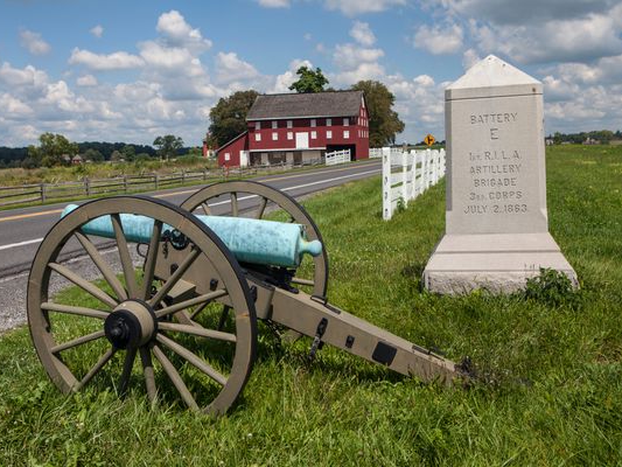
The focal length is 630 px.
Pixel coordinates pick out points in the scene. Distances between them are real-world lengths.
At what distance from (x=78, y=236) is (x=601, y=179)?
21869 mm

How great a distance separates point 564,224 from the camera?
32.4 ft

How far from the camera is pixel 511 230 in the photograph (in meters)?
5.88

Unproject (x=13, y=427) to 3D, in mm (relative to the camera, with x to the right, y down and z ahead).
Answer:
(-1341, 876, 2793)

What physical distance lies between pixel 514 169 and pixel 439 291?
4.43ft

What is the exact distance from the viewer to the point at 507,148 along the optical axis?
5.79 meters

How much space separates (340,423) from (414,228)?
7.03m

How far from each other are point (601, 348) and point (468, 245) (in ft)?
6.19

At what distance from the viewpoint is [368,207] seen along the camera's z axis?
46.8 ft

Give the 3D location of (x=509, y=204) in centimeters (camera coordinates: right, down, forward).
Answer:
(185, -27, 588)

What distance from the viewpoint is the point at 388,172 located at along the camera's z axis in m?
11.9

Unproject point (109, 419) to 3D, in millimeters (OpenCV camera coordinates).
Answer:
(-967, 891, 2976)

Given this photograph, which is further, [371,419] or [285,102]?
[285,102]

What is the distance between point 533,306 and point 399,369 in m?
1.79

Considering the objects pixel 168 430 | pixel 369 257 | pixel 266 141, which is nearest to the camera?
pixel 168 430

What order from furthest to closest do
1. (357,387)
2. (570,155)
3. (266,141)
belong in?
1. (266,141)
2. (570,155)
3. (357,387)

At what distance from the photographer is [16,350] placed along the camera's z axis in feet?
15.0

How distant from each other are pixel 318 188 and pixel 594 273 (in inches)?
743

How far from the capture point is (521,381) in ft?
11.5

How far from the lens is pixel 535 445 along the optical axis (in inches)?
112

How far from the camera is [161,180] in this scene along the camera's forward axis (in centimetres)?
3369

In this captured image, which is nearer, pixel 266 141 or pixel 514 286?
pixel 514 286

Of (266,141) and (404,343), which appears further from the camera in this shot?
(266,141)
